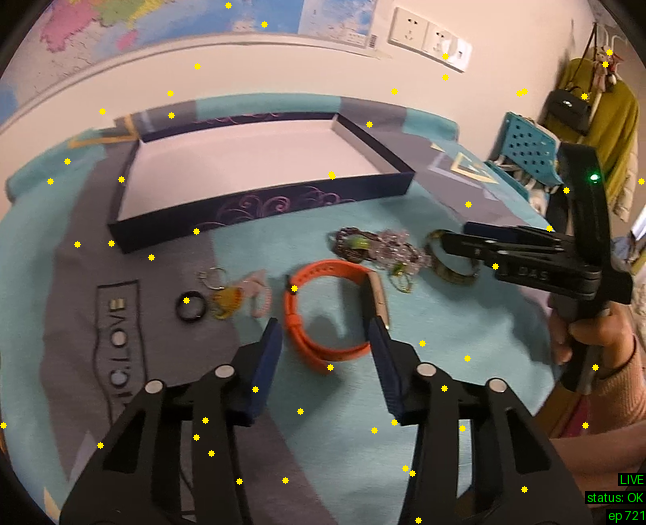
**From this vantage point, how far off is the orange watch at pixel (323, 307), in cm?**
16.1 centimetres.

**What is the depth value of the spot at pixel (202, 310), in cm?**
14.1 centimetres.

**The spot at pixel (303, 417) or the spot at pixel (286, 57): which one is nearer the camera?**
The spot at pixel (303, 417).

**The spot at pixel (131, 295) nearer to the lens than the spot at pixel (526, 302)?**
Yep.

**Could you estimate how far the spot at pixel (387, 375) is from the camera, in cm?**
8.3 centimetres.

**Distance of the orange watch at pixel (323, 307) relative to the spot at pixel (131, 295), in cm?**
13.8 centimetres.

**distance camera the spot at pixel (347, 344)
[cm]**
14.6 centimetres.

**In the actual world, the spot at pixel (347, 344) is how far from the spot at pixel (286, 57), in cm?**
42.5 centimetres.

